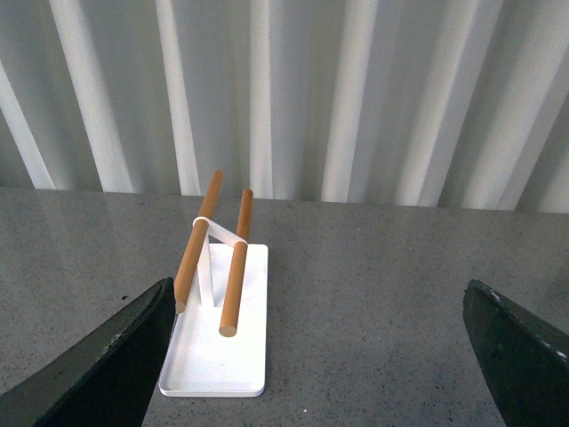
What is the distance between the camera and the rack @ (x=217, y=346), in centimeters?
40.0 centimeters
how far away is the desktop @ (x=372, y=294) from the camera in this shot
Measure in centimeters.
48.7 centimeters
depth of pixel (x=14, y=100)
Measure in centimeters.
59.1 centimeters
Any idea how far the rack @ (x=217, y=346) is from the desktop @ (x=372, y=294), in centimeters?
22.0 centimeters
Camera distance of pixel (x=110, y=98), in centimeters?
60.1 centimeters
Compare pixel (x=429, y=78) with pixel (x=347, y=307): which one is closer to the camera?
pixel (x=347, y=307)
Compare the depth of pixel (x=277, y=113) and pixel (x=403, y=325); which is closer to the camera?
pixel (x=403, y=325)
